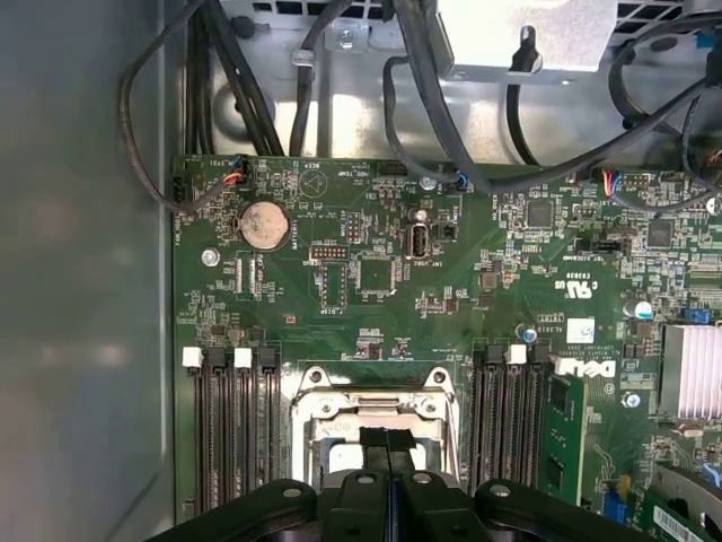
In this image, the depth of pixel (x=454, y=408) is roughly 0.206 m.
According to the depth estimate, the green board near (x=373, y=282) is 0.202 m from the camera.
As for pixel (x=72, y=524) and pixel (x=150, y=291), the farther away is pixel (x=150, y=291).
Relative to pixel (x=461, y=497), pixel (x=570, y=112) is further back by 0.110 m.
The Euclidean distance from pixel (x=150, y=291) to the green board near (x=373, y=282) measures 0.094 m.
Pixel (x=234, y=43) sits 0.196 m from the camera.
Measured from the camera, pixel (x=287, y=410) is 0.202 m away.
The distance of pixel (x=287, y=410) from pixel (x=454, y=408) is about 0.077 m.
